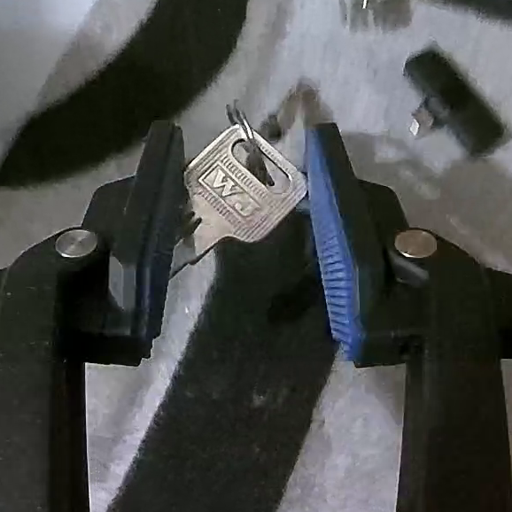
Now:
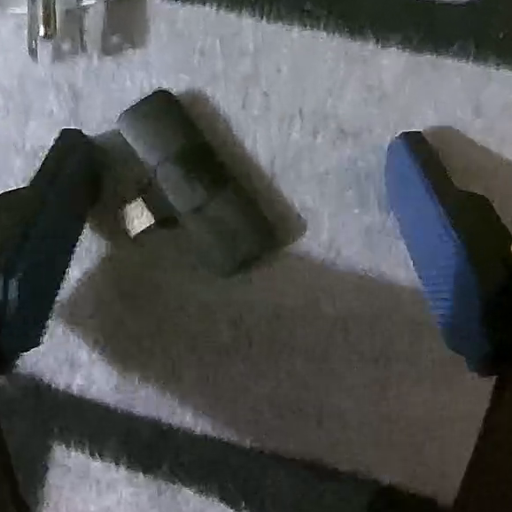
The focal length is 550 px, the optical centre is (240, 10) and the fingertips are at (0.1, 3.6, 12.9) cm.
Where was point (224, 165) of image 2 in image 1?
[470, 94]
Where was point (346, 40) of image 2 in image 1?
out of view
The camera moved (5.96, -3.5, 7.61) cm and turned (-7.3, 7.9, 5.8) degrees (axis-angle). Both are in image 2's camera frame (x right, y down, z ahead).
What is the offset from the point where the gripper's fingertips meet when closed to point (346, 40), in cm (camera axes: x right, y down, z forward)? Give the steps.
Same point in image 1: out of view, so can't triangulate
Depth ~ 13.6 cm
Right of the camera = (x - centre x) * depth / focal length = (346 - 240) * 13.6 / 550 = 2.6 cm
Down from the camera = (y - centre y) * depth / focal length = (40 - 10) * 13.6 / 550 = 0.7 cm
From the fingertips = (right, down, depth) - fingertips = (2.6, 0.7, 13.6) - (0.1, 3.6, 12.9) = (2.5, -2.9, 0.7) cm
Between the fingers? no
